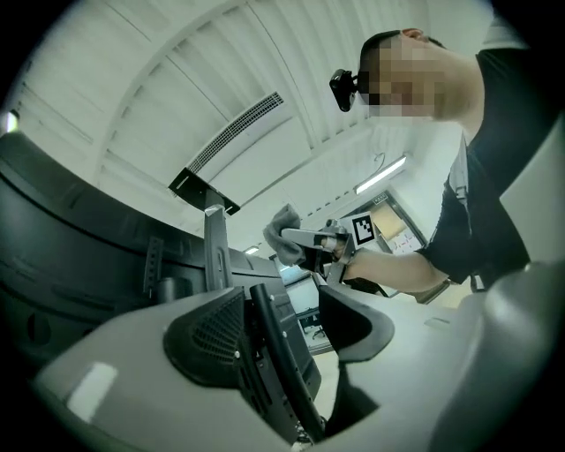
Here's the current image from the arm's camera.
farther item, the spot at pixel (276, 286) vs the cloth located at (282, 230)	The spot at pixel (276, 286)
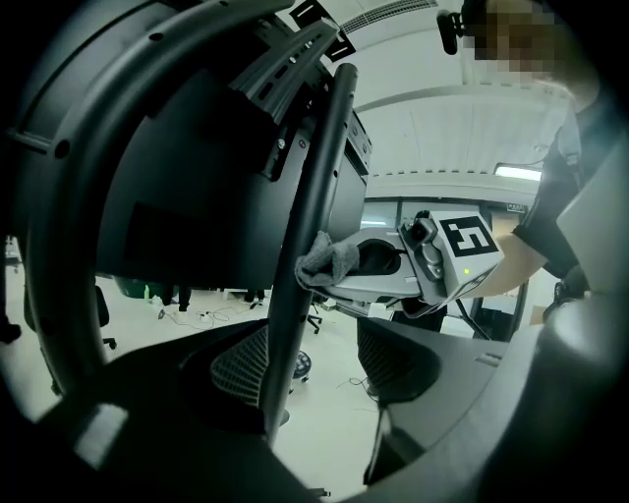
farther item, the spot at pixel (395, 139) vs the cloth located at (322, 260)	The spot at pixel (395, 139)
